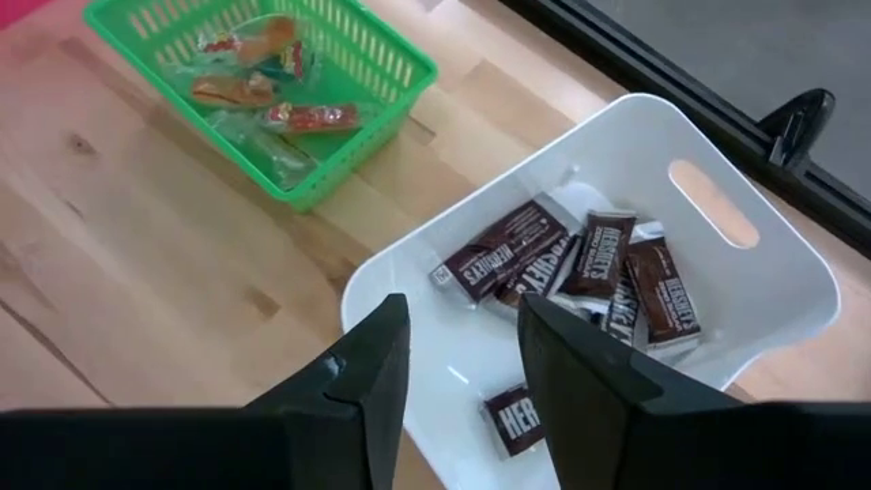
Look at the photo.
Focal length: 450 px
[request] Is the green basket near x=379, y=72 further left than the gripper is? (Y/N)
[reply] Y
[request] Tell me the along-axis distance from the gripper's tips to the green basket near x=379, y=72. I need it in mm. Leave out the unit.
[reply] 193
